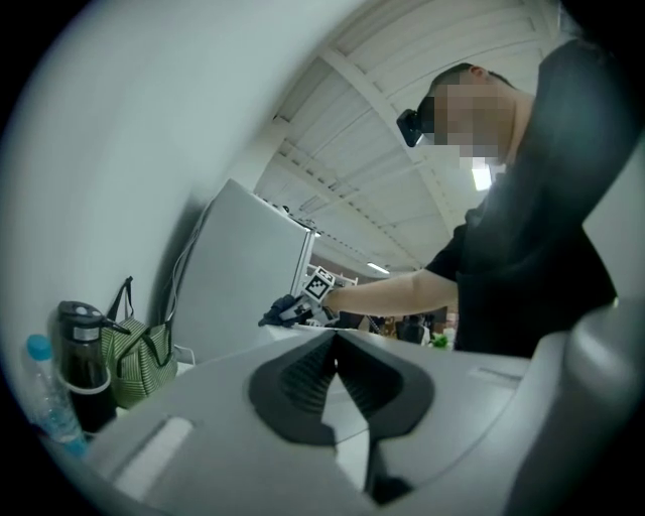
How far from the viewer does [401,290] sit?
366 millimetres

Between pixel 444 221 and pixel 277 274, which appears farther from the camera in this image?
pixel 444 221

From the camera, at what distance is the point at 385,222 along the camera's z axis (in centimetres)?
306.1

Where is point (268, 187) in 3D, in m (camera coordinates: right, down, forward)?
(-1.179, -1.390, 2.819)

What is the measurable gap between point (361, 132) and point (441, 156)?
1.001 metres

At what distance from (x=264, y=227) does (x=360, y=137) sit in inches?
64.30

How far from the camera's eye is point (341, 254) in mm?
4552

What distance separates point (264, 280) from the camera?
2.239 feet

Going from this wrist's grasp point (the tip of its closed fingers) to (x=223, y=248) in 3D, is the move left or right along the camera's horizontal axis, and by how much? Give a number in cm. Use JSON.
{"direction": "left", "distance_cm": 42.0}

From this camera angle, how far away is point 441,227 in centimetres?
260.9

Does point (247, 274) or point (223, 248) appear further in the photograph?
point (247, 274)

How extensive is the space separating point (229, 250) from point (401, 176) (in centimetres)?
222.5

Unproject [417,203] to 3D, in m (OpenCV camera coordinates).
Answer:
(1.510, -0.893, 2.246)

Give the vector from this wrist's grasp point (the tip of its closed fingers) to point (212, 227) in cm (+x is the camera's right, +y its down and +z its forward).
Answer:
(-44.9, -16.6, 39.0)

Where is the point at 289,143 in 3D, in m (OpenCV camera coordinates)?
(-0.500, -1.520, 1.743)

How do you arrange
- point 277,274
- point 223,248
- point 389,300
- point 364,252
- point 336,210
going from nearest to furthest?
point 389,300 → point 223,248 → point 277,274 → point 336,210 → point 364,252

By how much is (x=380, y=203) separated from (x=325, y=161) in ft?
3.946

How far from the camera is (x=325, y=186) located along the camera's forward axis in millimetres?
2401

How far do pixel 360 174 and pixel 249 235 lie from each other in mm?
1987

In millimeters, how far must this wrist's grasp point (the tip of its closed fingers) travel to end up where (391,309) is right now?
325

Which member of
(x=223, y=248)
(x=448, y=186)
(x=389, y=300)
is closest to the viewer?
(x=389, y=300)

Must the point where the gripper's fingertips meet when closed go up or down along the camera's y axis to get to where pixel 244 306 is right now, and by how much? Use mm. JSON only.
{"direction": "down", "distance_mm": 169}

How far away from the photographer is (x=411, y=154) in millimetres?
1340

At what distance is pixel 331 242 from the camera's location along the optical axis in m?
4.372

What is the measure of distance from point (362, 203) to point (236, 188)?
2439 mm

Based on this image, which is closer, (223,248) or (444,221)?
(223,248)

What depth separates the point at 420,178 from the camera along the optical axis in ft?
5.829
